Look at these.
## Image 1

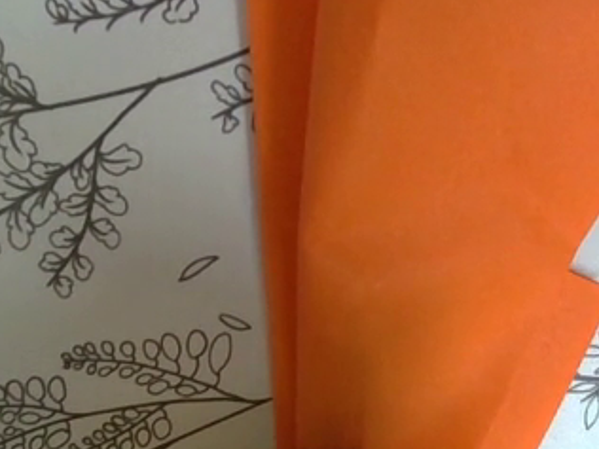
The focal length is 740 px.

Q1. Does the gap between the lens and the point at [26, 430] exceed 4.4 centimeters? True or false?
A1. true

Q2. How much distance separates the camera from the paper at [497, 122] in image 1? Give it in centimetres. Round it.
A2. 8 centimeters

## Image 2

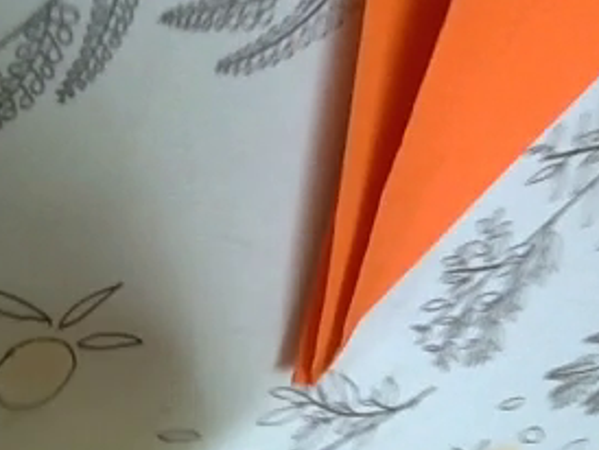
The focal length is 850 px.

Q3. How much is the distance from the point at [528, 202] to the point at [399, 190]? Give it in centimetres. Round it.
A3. 3 centimeters

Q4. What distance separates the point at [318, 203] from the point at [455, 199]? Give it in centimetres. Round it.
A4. 2 centimeters

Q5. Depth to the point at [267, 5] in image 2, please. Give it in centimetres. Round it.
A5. 9 centimeters

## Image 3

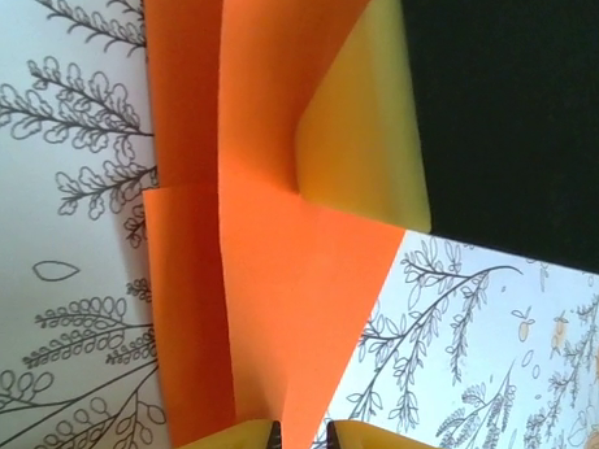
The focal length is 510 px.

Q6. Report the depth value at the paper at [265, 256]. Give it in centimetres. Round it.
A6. 11 centimeters

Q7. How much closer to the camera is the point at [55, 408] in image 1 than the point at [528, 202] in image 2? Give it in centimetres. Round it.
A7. 4 centimeters

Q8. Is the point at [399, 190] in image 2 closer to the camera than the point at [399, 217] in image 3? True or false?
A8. false

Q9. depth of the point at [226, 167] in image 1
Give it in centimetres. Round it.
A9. 8 centimeters

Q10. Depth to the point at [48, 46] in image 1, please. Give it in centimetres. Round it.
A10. 8 centimeters

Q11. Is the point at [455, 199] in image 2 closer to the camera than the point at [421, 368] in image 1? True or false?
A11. false

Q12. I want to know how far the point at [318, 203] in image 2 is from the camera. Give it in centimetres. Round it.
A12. 10 centimeters

